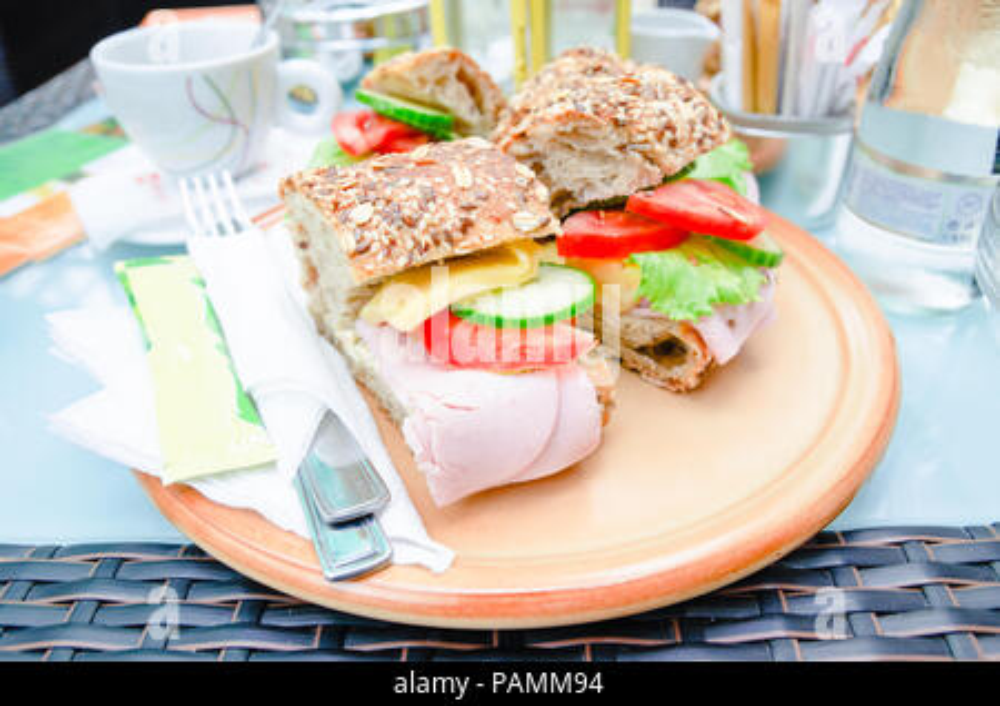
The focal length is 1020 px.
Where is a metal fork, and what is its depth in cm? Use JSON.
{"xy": [332, 447], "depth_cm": 35.1}
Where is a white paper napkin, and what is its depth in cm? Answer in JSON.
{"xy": [258, 367], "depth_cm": 37.5}
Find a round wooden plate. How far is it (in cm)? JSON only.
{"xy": [638, 485], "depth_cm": 35.5}
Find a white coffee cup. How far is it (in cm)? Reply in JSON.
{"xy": [207, 92], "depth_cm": 48.8}
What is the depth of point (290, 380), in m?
0.370
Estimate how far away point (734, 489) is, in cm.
34.9
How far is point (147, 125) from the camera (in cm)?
49.0
